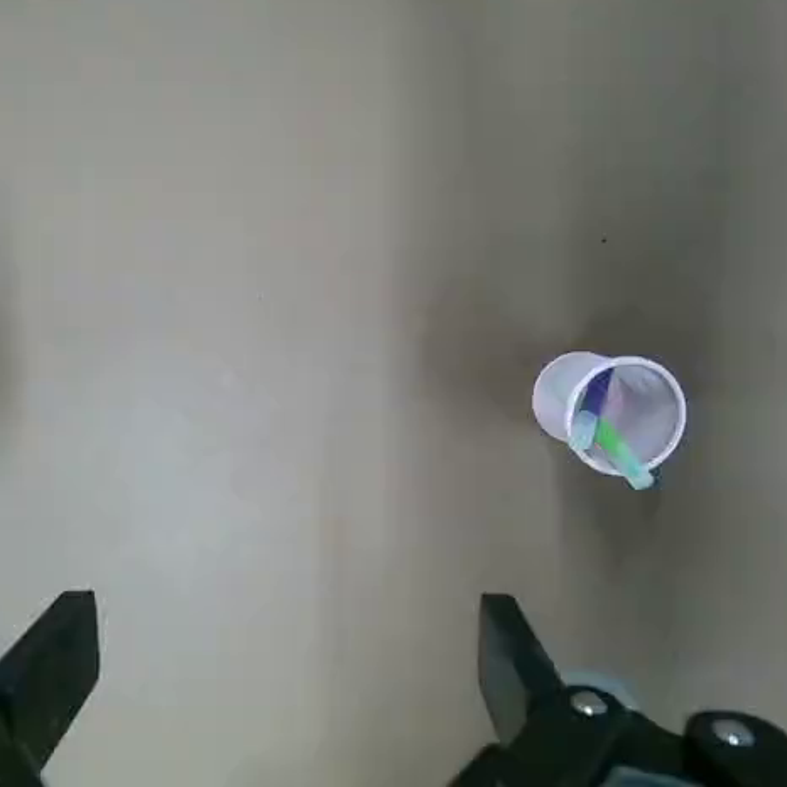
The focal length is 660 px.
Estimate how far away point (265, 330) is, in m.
0.572
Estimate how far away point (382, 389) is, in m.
0.580
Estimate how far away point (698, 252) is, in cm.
56.2
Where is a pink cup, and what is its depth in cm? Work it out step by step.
Position in the image: (561, 392)
Endpoints: (538, 378), (684, 425)
Size in the image = sqrt((684 - 538)**2 + (425 - 378)**2) = 153 px
Real size ~ 11.9 cm
Depth = focal length * real size / size in the image = 660 * 11.9 / 153 = 51.3 cm
